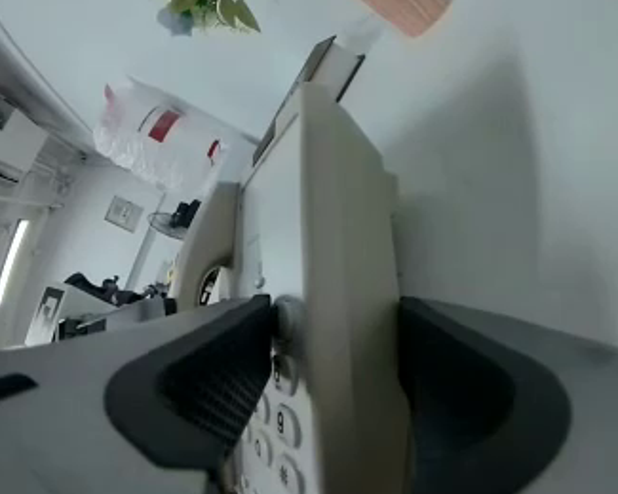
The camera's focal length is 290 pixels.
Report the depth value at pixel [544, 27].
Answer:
0.086 m
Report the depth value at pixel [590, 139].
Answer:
0.072 m
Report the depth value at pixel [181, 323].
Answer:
0.092 m
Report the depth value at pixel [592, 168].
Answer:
0.071 m
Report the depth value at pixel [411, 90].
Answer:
0.182 m
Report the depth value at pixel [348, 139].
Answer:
0.109 m
